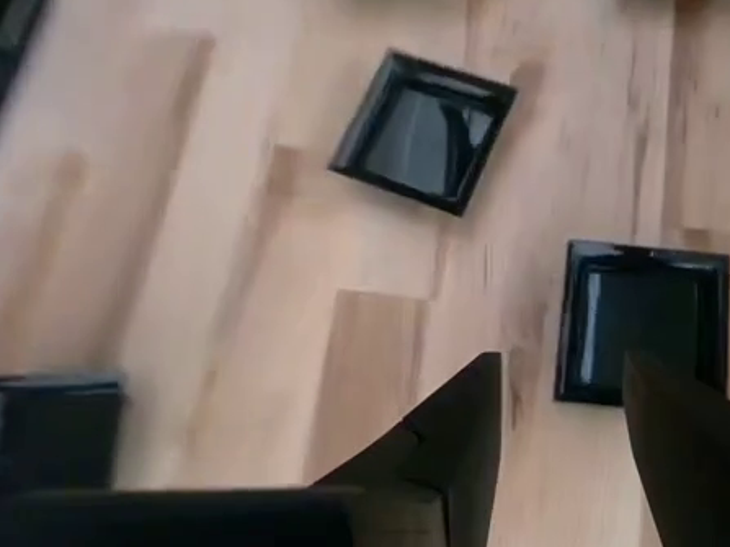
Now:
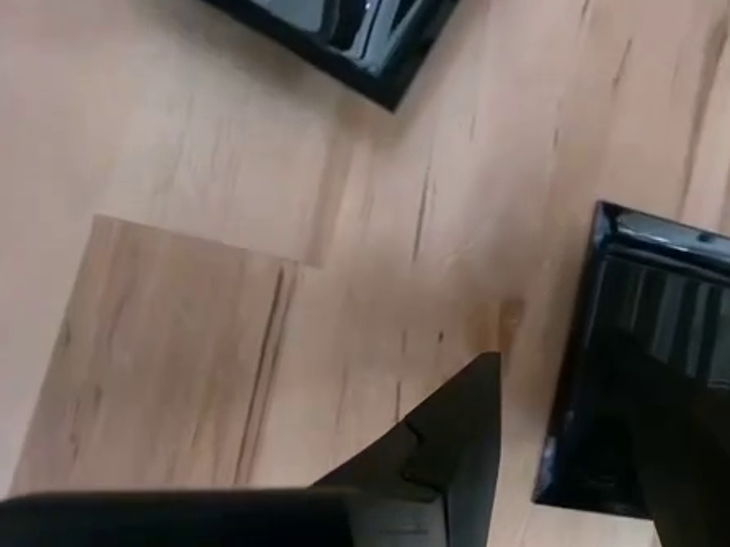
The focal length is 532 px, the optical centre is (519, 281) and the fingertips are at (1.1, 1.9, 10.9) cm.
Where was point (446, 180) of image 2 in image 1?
[496, 246]
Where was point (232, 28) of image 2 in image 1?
[385, 194]
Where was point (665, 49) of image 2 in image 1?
[610, 155]
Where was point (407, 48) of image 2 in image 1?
[469, 184]
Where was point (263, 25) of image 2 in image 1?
[399, 190]
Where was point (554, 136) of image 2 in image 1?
[551, 211]
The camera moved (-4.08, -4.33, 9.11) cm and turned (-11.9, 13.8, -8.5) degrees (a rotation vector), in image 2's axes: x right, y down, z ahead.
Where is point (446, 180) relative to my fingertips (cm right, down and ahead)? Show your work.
Same point in image 1: (496, 246)
Lens distortion: small
Corrected for the turn = (496, 246) rotated by (11.9, -13.8, 8.5) degrees = (375, 115)
Shift in x = 375 - 446 = -71 px
Pixels from centre = 375 - 519 = -144 px
Depth = (focal length × move right - pixels from centre × move ahead) / shift = (532 × (-4.08) - (-144) × 9.11) / (-71) = (-2170.56 - (-1311.84)) / (-71) = -858.72 / (-71) = 12.1 cm
Right of the camera = (x - centre x) × depth / focal length = (446 - 519) × 12.1 / 532 = -1.7 cm
Down from the camera = (y - centre y) × depth / focal length = (180 - 281) × 12.1 / 532 = -2.3 cm
Offset = (right, down, depth) - fingertips = (-1.7, -2.3, 12.1) - (1.1, 1.9, 10.9) = (-2.8, -4.2, 1.2) cm
Between the fingers? no
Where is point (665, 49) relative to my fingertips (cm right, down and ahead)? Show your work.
Same point in image 1: (610, 155)
Lens distortion: small
Corrected for the turn = (610, 155) rotated by (11.9, -13.8, 8.5) degrees = (510, 40)
Shift in x = 510 - 665 = -155 px
Pixels from centre = 510 - 519 = -9 px
Depth = (focal length × move right - pixels from centre × move ahead) / shift = (532 × (-4.08) - (-9) × 9.11) / (-155) = (-2170.56 - (-81.99)) / (-155) = -2088.57 / (-155) = 13.5 cm
Right of the camera = (x - centre x) × depth / focal length = (665 - 519) × 13.5 / 532 = 3.7 cm
Down from the camera = (y - centre y) × depth / focal length = (49 - 281) × 13.5 / 532 = -5.9 cm
Offset = (right, down, depth) - fingertips = (3.7, -5.9, 13.5) - (1.1, 1.9, 10.9) = (2.6, -7.8, 2.6) cm
Between the fingers? no
